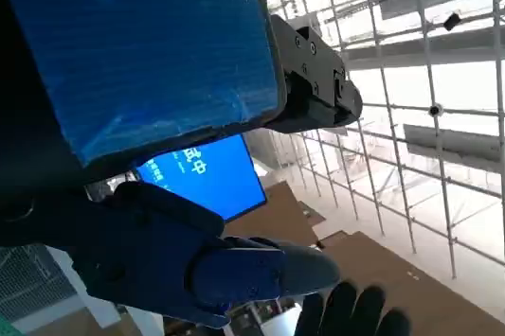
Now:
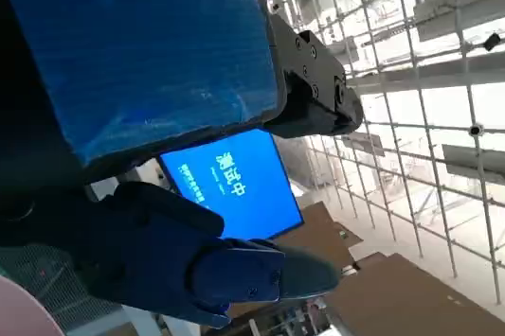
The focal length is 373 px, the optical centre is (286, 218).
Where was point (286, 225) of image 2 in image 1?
[250, 204]
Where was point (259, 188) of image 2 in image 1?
[221, 167]
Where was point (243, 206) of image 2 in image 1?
[205, 185]
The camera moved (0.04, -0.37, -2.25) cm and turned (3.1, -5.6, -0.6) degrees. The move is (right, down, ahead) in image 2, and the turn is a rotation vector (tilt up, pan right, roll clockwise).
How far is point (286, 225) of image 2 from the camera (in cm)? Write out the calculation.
In image 1: (250, 204)
Lens distortion: small
Without the rotation = (250, 204) rotated by (-3.1, 5.6, 0.6) degrees = (287, 224)
Shift in x = 287 - 286 = 1 px, too small to triangulate
Depth by eye ≈ 113.1 cm
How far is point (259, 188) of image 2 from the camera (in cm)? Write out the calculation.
In image 1: (221, 167)
Lens distortion: small
Without the rotation = (221, 167) rotated by (-3.1, 5.6, 0.6) degrees = (259, 187)
Shift in y = 187 - 188 = -1 px, too small to triangulate
Depth by eye ≈ 108.9 cm
